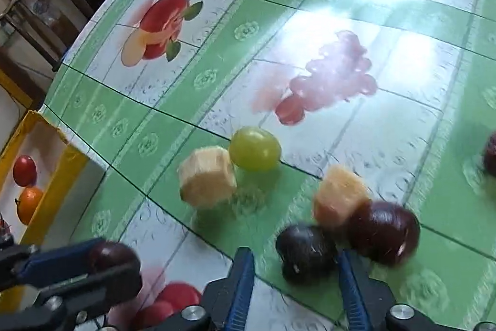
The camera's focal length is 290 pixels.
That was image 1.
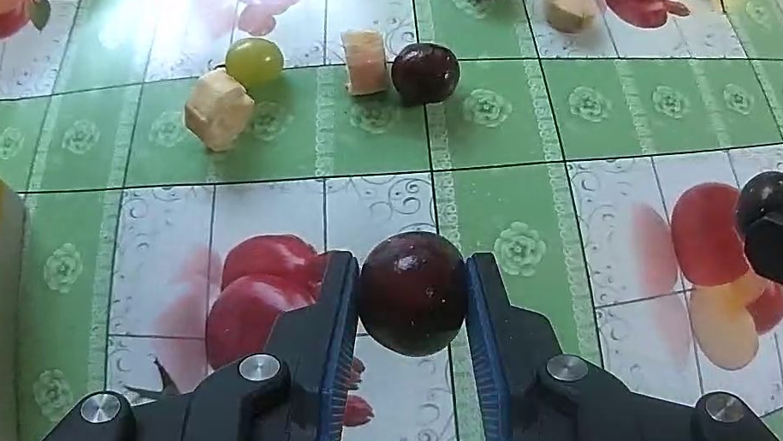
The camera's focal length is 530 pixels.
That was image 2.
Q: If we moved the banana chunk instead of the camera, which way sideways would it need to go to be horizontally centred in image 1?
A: left
